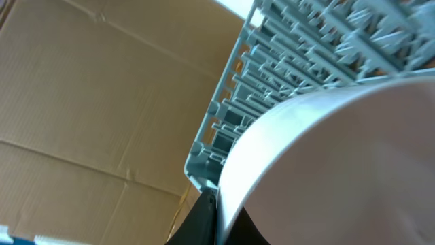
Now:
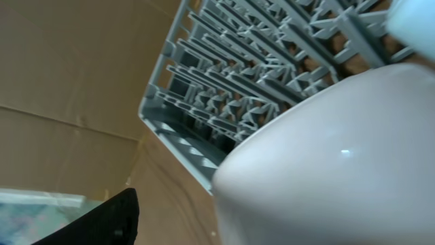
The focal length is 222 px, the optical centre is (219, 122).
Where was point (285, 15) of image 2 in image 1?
[328, 74]
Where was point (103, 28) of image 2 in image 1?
[156, 92]
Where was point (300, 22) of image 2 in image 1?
[346, 80]
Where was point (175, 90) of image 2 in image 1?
[218, 146]
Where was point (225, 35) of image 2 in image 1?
[270, 96]
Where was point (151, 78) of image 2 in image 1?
[197, 136]
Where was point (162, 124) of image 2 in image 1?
[206, 182]
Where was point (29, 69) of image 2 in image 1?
[94, 128]
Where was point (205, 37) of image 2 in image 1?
[250, 98]
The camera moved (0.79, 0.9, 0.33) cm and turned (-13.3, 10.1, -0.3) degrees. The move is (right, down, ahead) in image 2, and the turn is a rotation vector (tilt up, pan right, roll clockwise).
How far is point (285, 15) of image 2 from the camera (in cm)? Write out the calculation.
Match in image 1: (328, 74)
Lens distortion: small
Without the rotation = (328, 74) rotated by (13.3, -10.1, 0.3) degrees = (290, 22)
Disparity in y = 22 - 15 = 7 px, too small to triangulate
Depth ~ 31.6 cm
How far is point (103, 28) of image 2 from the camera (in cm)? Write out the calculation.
Match in image 1: (156, 92)
Lens distortion: small
Without the rotation = (156, 92) rotated by (13.3, -10.1, 0.3) degrees = (105, 32)
Disparity in y = 32 - 28 = 4 px, too small to triangulate
Depth ~ 56.1 cm
